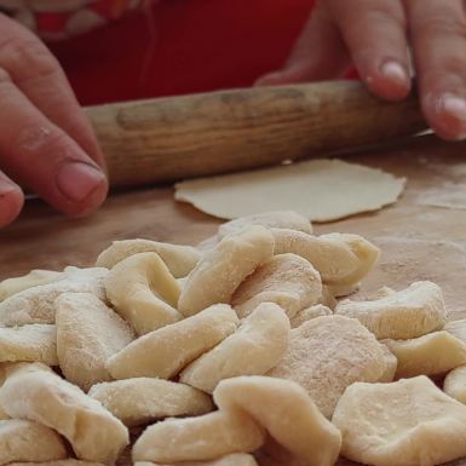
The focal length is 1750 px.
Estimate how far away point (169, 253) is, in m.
0.529
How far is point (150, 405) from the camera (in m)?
0.461
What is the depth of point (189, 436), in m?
0.447
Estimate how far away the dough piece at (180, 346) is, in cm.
47.0
